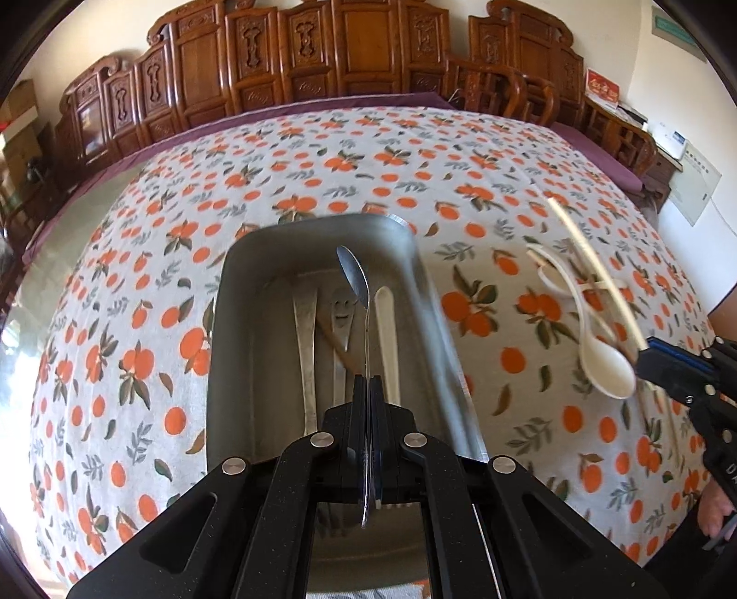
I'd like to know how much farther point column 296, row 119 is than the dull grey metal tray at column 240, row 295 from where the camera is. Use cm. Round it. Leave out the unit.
27
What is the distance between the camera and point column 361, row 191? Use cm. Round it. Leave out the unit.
29
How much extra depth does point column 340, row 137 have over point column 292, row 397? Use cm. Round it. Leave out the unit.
21
